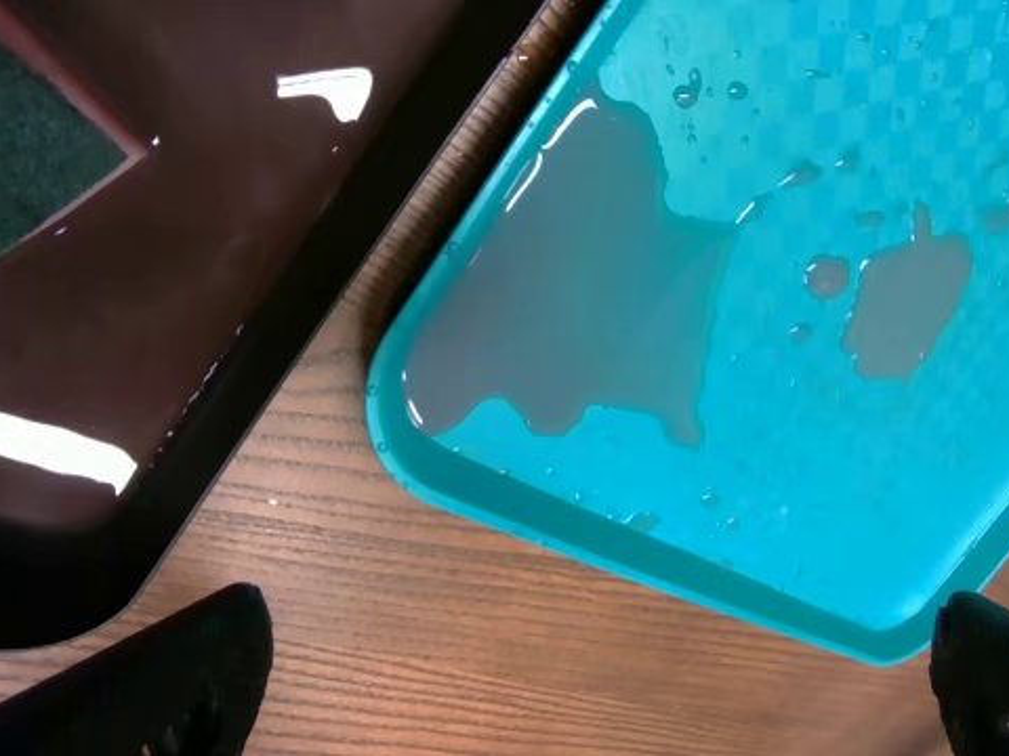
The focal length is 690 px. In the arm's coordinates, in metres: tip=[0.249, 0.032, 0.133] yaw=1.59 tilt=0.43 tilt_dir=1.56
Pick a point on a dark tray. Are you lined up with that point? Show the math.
Dark tray: at (49, 542)
Where the gripper would land: (407, 303)
Offset right in the picture ≈ -0.108 m
Offset up in the picture ≈ -0.057 m
Picture right, in the arm's axes = (cos(yaw), sin(yaw)) = (cos(1.59), sin(1.59)) = (-0.019, 1.000)
Picture up, in the arm's axes = (-sin(yaw), cos(yaw)) = (-1.000, -0.019)
Move = offset right × picture right + offset up × picture up = -0.108 × (-0.019, 1.000) + (-0.057) × (-1.000, -0.019) = (0.059, -0.107) m
New position = tip + move = (0.249, 0.032) + (0.059, -0.107) = (0.308, -0.075) m
Length of the move = √(0.059² + (-0.107)²) = 0.122 m
Lined up (within 0.02 m)? 0.122 ≥ 0.02, so no
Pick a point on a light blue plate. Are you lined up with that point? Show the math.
Light blue plate: at (858, 490)
Where the gripper would land: (407, 303)
Offset right in the picture ≈ 0.216 m
Offset up in the picture ≈ -0.137 m
Picture right, in the arm's axes = (cos(yaw), sin(yaw)) = (cos(1.59), sin(1.59)) = (-0.019, 1.000)
Picture up, in the arm's axes = (-sin(yaw), cos(yaw)) = (-1.000, -0.019)
Move = offset right × picture right + offset up × picture up = 0.216 × (-0.019, 1.000) + (-0.137) × (-1.000, -0.019) = (0.133, 0.219) m
New position = tip + move = (0.249, 0.032) + (0.133, 0.219) = (0.382, 0.251) m
Length of the move = √(0.133² + 0.219²) = 0.256 m
Lined up (within 0.02 m)? 0.256 ≥ 0.02, so no
